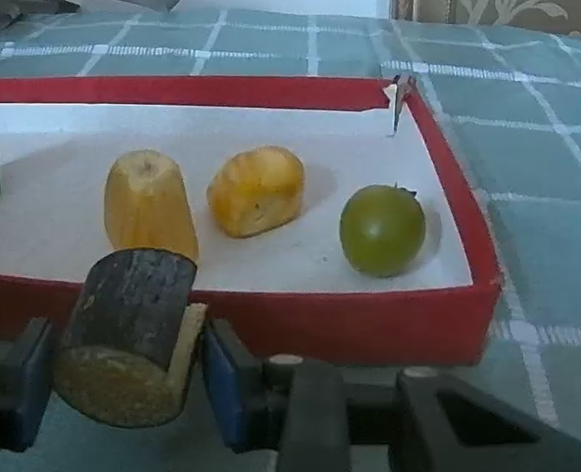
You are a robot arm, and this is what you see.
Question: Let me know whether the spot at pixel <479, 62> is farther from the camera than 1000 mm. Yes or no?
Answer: no

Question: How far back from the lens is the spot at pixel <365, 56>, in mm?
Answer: 519 mm

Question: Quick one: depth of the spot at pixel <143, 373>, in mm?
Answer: 121 mm

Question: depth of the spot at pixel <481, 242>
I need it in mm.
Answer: 224 mm

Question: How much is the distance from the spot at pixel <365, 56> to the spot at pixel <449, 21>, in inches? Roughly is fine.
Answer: 10 in

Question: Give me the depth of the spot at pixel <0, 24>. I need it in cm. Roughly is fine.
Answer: 55 cm

